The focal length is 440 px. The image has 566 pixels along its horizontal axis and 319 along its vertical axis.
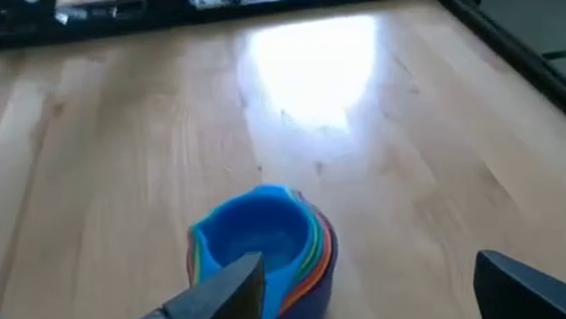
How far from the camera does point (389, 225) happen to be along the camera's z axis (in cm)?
32.2

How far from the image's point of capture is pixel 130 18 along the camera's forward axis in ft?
1.914

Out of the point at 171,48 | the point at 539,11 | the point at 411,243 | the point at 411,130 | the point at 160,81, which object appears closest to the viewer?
the point at 411,243

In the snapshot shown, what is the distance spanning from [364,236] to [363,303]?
5.6 centimetres

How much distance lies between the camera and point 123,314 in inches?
11.23

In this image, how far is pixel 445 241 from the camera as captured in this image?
1.002ft

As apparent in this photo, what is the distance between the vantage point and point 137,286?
30.0 centimetres

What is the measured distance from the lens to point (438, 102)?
43.6cm

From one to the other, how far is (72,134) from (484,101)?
1.318ft

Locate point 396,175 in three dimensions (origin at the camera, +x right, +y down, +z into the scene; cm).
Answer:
(9.5, 1.3, 36.3)

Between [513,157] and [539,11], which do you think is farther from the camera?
[539,11]

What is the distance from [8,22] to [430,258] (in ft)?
1.876

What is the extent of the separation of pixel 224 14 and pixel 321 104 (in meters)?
0.235

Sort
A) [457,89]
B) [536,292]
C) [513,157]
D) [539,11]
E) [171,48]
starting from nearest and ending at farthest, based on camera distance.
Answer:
[536,292], [513,157], [457,89], [171,48], [539,11]

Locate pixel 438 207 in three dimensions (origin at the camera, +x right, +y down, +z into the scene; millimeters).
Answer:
(121, 37, 331)

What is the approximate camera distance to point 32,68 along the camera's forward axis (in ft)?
1.768

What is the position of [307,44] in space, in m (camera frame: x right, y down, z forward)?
(0.031, -0.138, 0.545)

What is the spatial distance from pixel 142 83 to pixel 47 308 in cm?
27.1

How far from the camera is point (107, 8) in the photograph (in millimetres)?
600

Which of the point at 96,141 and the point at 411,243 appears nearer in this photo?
the point at 411,243

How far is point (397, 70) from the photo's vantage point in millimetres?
489

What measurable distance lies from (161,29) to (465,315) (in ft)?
1.656

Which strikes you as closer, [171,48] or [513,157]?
[513,157]
